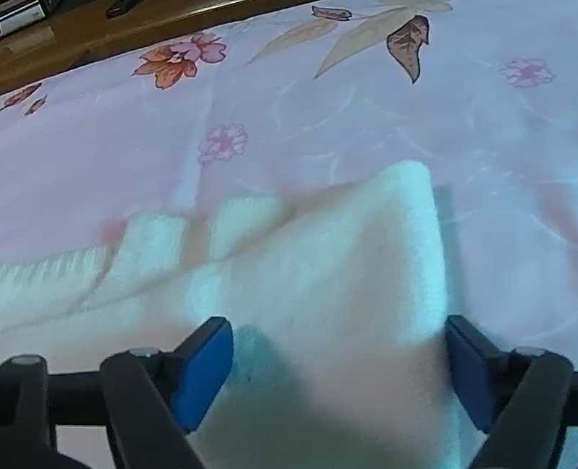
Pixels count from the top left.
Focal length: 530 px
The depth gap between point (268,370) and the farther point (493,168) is 43 mm.
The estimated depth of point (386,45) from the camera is 279 mm.
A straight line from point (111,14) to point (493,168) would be 663 mm long.
